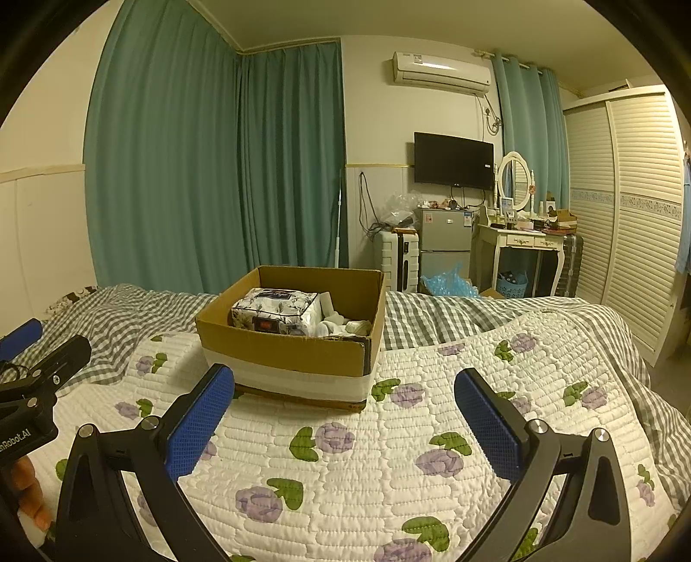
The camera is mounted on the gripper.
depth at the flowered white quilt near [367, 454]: 240mm
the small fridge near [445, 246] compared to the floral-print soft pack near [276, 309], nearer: The floral-print soft pack
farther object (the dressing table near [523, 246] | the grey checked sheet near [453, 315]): The dressing table
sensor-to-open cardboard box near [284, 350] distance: 262mm
